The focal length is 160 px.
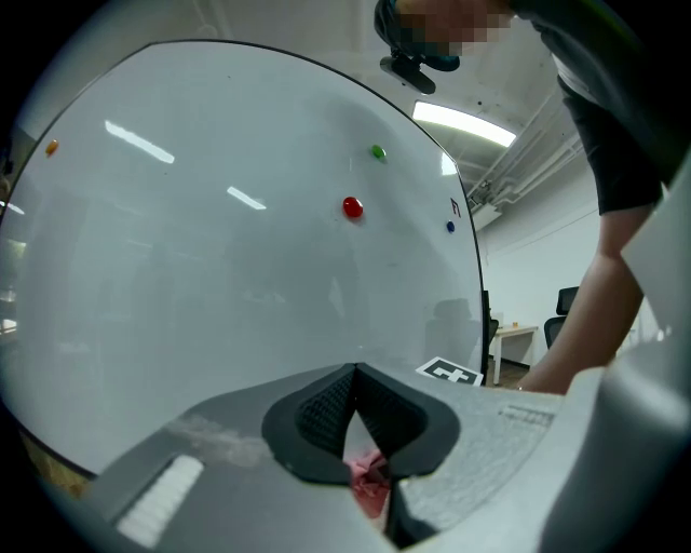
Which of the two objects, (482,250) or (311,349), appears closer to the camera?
(311,349)

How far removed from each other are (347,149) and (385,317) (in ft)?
0.901

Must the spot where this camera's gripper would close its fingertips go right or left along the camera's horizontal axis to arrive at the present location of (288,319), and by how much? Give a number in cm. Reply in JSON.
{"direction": "left", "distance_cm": 6.8}

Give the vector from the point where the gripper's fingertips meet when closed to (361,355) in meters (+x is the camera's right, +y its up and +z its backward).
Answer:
(0.007, -0.042, -0.082)

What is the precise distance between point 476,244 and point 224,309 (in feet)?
2.242

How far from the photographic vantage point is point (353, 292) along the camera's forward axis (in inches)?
7.82

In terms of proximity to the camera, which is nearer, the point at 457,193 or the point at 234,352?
the point at 234,352

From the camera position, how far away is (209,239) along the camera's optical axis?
125mm

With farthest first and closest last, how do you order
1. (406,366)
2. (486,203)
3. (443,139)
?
(486,203) > (443,139) > (406,366)

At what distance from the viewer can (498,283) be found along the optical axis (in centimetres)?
250.5

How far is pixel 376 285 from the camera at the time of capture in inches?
8.60

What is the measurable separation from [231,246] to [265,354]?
0.108m

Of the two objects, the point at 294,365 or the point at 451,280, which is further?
the point at 451,280

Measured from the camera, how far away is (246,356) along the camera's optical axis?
0.129m

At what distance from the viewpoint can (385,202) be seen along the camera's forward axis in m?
0.255

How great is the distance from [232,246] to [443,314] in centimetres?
36.0

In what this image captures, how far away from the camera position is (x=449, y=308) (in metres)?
0.319

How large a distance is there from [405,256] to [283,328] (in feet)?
0.688

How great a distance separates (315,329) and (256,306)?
65mm

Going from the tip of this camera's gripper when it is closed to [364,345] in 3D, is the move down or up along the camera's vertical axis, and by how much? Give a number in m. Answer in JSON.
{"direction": "down", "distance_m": 0.029}

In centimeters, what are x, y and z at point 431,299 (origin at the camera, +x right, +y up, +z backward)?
(15.3, -3.8, -28.4)

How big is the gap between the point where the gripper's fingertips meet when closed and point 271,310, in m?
0.094

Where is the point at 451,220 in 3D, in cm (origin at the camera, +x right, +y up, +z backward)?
(28.4, 16.2, -39.4)

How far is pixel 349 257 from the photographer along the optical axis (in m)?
0.202

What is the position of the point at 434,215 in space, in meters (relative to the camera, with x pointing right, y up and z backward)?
(0.198, 0.149, -0.340)

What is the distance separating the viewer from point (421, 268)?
279mm

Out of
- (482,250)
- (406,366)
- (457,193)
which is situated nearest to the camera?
(406,366)
